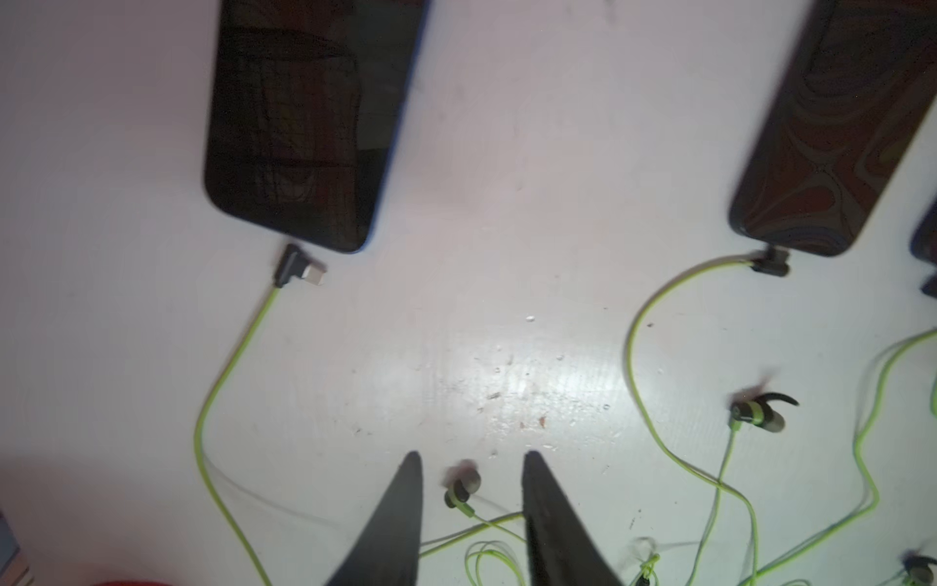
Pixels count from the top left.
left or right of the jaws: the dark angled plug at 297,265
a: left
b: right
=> a
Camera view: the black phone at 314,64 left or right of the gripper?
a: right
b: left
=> b
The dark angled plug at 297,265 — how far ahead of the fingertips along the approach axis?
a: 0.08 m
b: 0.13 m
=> a
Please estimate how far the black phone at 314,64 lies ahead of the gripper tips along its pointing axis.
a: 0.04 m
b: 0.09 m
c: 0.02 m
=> b
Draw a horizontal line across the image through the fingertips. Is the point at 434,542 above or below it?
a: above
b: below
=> b
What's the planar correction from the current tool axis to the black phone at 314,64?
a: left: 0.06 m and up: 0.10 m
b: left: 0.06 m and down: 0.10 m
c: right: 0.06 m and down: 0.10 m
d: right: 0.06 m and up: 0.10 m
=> a
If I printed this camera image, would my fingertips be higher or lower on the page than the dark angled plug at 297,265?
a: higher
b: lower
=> b
